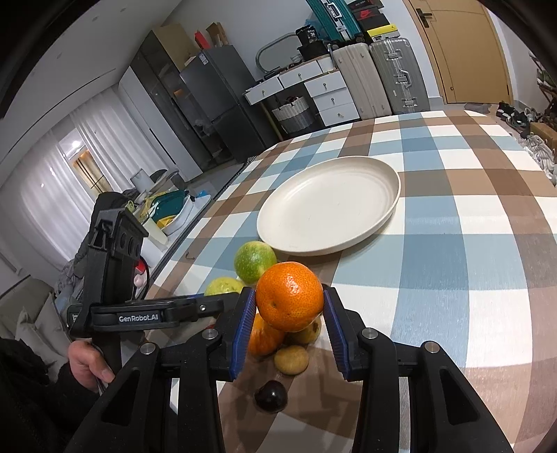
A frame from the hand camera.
Measured from the camera, the closer of the point at (x=118, y=141) and the point at (x=410, y=209) is the point at (x=410, y=209).
The photo places the point at (x=460, y=309) at a depth of 116 millimetres.
Between the point at (x=410, y=209) and the point at (x=236, y=397), the distance is 252 millimetres.
The estimated depth of the point at (x=279, y=231) from the camera is 278 millimetres.
The scene depth at the point at (x=322, y=65) is 1303 millimetres.
Of the point at (x=236, y=397) and the point at (x=328, y=312), nearest the camera position is the point at (x=328, y=312).
